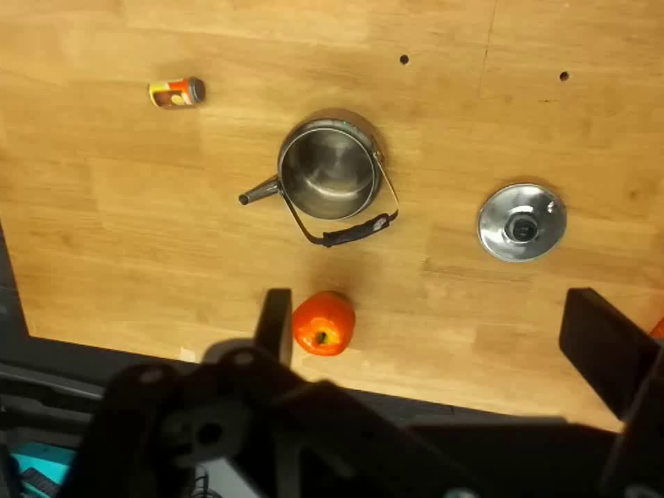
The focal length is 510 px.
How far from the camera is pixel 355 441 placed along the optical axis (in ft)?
0.266

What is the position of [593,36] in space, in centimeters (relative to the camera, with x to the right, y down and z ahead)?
(25.0, -20.3, 48.2)

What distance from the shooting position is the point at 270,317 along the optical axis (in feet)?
0.446

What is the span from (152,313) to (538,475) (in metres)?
0.721

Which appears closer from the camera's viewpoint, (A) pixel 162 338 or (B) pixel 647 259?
(B) pixel 647 259

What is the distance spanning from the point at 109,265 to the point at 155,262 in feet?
0.232

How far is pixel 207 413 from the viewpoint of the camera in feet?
0.358

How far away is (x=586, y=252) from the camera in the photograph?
0.580 meters

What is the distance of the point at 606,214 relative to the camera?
0.555m

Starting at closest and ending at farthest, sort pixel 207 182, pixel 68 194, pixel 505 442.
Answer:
pixel 505 442 < pixel 207 182 < pixel 68 194

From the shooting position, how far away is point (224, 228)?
65.4cm

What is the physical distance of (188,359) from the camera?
2.519ft

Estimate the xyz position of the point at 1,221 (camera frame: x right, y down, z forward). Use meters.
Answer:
(-0.458, -0.038, 0.712)

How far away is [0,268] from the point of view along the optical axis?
69.87 inches

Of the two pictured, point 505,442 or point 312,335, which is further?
point 312,335

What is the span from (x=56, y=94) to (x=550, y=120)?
56.5cm

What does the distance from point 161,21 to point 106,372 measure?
1.001 metres
